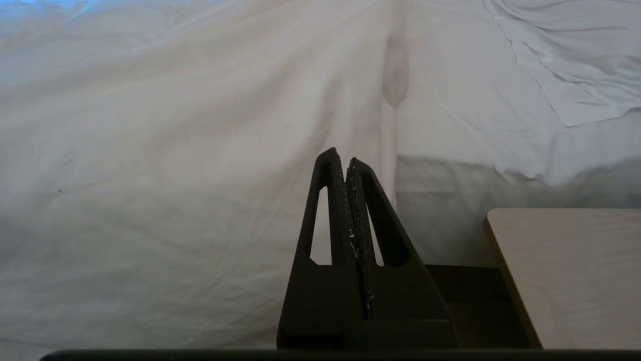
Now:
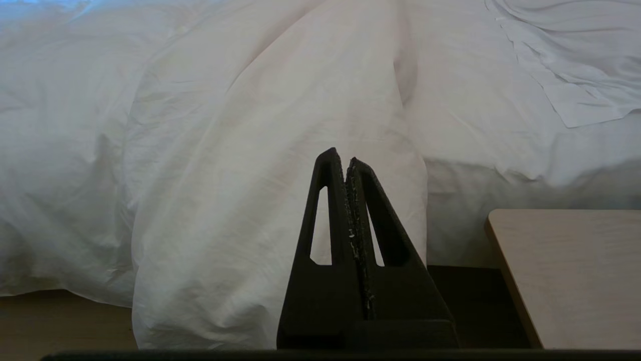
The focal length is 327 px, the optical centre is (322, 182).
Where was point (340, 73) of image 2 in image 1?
[338, 72]
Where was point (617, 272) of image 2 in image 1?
[615, 271]
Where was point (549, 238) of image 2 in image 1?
[547, 237]
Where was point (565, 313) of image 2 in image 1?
[563, 312]
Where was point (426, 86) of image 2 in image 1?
[424, 85]
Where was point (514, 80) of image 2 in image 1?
[512, 80]
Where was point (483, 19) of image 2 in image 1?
[481, 19]
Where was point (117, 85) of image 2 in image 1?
[115, 85]
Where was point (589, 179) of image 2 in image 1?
[587, 178]
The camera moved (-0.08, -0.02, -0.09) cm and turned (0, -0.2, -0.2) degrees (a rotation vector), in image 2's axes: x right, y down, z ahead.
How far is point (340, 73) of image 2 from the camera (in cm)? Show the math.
Same point in image 1: (338, 72)
Lens distortion: small
Corrected for the turn = (338, 72) rotated by (0, 0.2, 0.2) degrees = (340, 72)
Parallax in y = 72 - 73 = -1 px, too small to triangulate
Depth by eye ≈ 39.2 cm
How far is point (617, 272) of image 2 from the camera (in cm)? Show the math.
Same point in image 1: (615, 271)
Lens distortion: small
Corrected for the turn = (615, 271) rotated by (0, 0.2, 0.2) degrees = (617, 272)
Parallax in x = 617 - 617 = 0 px, too small to triangulate
Depth by eye ≈ 34.8 cm
